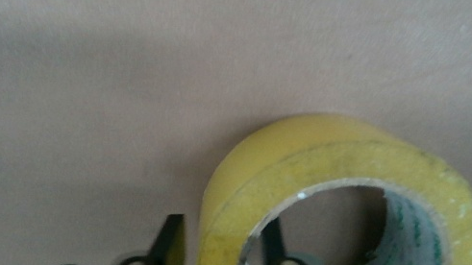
Query: How should I move — left/right, up/down — so the gripper aims at the tape, in centimeters? Digits only. Positive means right and up.
Result: (+8.5, +0.9)
